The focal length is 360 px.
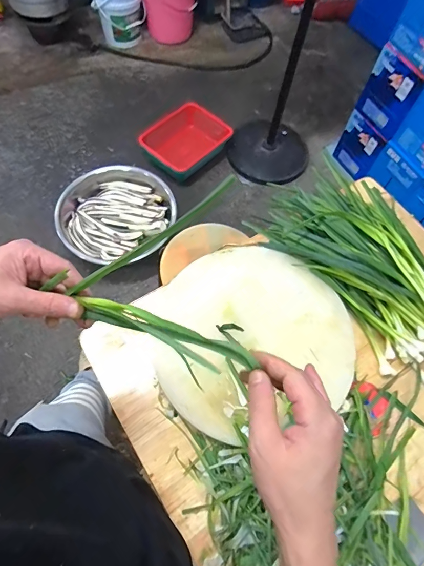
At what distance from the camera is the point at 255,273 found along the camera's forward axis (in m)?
0.709

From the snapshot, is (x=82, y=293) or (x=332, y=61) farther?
(x=332, y=61)

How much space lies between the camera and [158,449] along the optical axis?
0.615 metres

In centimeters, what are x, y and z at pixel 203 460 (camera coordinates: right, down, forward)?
(-1.5, 29.3, 60.3)

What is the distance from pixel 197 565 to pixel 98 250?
1.192 metres

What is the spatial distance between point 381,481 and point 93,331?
1.813 ft

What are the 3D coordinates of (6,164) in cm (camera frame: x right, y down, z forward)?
(-99.0, -57.2, 175.7)

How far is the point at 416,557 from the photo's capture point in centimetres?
56.3

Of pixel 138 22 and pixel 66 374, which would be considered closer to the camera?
pixel 66 374

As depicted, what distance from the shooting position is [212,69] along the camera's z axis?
6.522 ft

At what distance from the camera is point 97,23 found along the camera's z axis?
225.6 centimetres

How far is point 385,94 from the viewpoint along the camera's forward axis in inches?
56.79

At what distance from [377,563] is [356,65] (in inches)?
89.69

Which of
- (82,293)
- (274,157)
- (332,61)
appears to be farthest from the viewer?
(332,61)

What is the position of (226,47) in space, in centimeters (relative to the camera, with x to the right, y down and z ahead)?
(8.5, -136.1, 211.0)

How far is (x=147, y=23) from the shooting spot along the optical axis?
205.6cm

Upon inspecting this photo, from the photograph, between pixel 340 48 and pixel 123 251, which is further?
pixel 340 48

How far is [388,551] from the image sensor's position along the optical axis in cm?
55.9

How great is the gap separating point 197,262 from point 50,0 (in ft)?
6.533

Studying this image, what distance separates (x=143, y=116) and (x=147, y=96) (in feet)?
0.339

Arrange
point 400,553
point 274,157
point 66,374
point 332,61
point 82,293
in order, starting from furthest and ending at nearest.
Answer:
point 332,61 > point 274,157 > point 66,374 > point 400,553 > point 82,293

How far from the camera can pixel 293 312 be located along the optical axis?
0.695 m

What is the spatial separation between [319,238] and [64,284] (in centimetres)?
51.3
